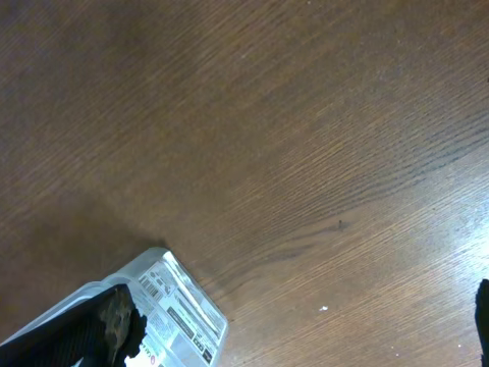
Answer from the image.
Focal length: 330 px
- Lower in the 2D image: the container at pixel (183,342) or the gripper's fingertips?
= the container at pixel (183,342)
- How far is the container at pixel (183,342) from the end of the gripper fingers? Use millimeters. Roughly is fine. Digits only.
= 199
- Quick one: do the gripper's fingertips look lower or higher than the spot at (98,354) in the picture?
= higher
